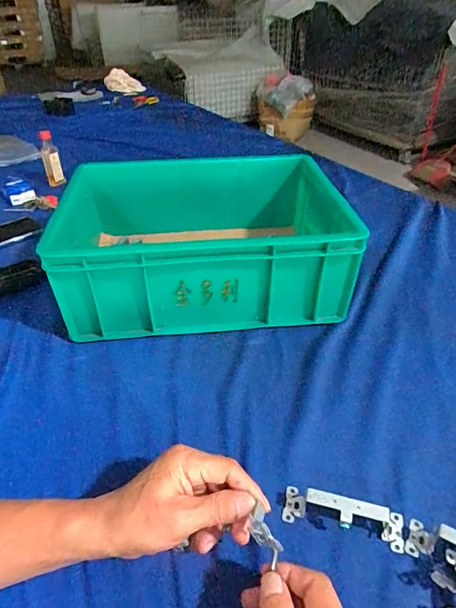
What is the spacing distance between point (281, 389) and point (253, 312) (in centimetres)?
11.8

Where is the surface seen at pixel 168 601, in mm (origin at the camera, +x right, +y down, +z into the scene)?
(-50, 248, 334)

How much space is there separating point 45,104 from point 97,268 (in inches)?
50.43

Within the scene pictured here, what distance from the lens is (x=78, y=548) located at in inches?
12.14

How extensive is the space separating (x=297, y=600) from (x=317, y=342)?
0.315 meters

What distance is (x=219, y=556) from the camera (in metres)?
0.348

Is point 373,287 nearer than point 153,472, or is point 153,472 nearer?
point 153,472

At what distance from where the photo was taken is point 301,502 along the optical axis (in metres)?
0.378

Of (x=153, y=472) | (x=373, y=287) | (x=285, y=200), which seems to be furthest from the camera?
(x=285, y=200)

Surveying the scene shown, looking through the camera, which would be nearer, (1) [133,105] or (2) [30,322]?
(2) [30,322]

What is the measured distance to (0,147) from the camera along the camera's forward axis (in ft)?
3.645

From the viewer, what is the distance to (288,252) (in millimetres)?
494

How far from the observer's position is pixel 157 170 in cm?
67.8

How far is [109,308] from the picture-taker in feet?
1.725

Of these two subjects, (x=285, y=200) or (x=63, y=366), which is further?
(x=285, y=200)

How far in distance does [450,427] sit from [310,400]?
0.154 meters

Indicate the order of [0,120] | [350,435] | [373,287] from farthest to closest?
[0,120] > [373,287] > [350,435]

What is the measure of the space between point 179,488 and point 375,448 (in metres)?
0.226

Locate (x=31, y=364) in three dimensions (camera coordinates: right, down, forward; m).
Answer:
(-0.250, 0.077, 0.512)

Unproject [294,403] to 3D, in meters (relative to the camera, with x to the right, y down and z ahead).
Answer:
(0.078, 0.117, 0.471)

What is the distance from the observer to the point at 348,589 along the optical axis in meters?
0.326

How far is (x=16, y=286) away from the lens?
2.020 feet

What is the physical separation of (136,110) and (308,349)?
54.65 inches
